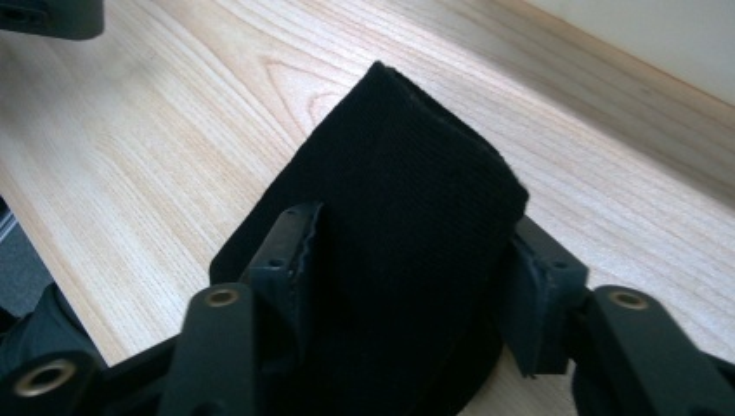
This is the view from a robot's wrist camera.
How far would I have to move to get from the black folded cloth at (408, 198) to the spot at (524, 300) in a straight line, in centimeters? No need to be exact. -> 3 centimeters.
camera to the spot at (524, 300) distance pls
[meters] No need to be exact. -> 0.07 meters.
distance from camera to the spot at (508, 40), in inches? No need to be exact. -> 5 inches.
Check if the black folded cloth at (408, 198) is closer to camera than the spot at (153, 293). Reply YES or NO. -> YES.
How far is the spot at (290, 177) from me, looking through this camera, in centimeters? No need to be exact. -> 11 centimeters.
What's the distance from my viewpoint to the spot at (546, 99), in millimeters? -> 119 millimeters.
